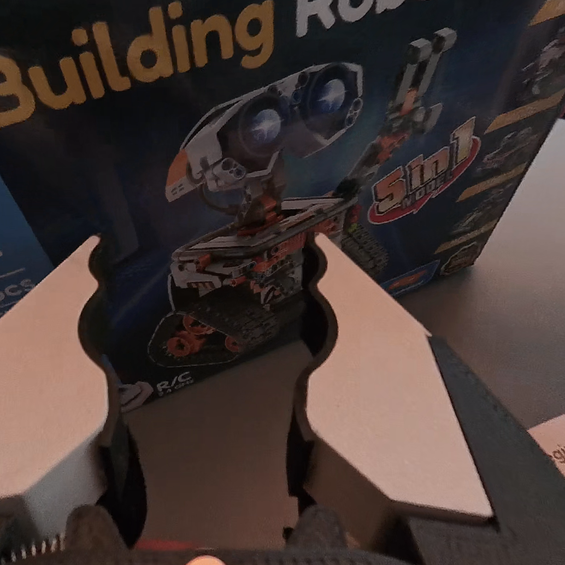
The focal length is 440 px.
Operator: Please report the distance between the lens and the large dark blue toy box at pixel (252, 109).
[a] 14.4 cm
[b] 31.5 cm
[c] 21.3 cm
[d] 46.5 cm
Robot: [a]
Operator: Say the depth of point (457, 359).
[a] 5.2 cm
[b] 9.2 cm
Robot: [b]
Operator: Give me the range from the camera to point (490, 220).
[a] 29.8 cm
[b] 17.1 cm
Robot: [a]
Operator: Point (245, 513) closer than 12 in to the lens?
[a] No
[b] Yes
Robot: [b]
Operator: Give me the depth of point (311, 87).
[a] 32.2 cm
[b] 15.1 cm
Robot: [b]
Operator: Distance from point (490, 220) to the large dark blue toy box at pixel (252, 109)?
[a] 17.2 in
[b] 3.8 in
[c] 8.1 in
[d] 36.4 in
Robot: [c]
